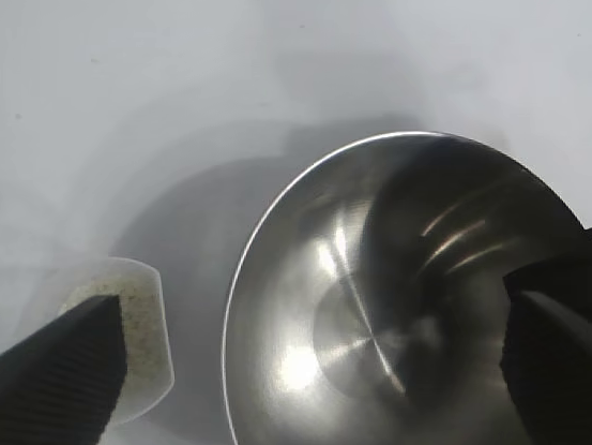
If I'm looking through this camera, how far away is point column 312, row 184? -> 0.289 meters
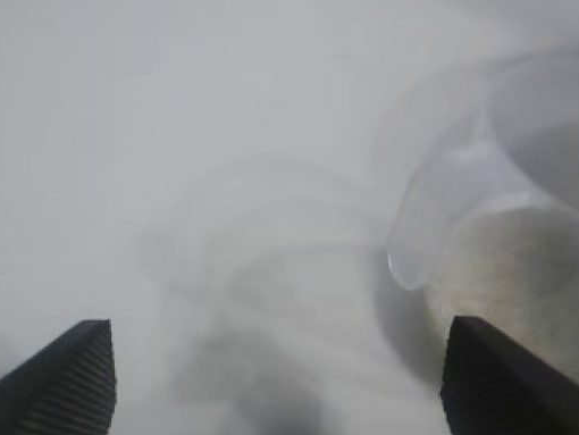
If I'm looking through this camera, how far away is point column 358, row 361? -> 0.175 meters
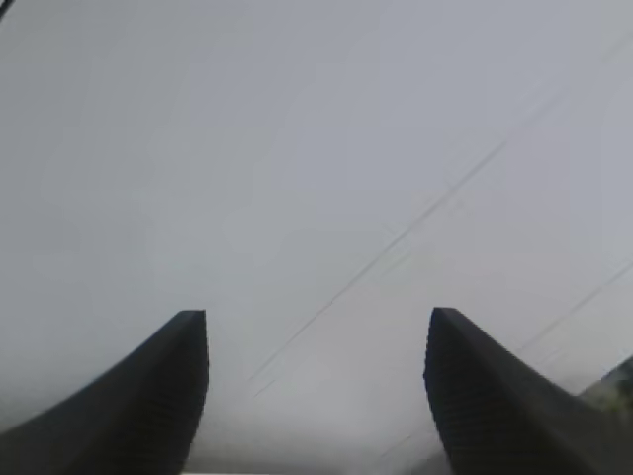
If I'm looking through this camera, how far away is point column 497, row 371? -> 0.089 meters
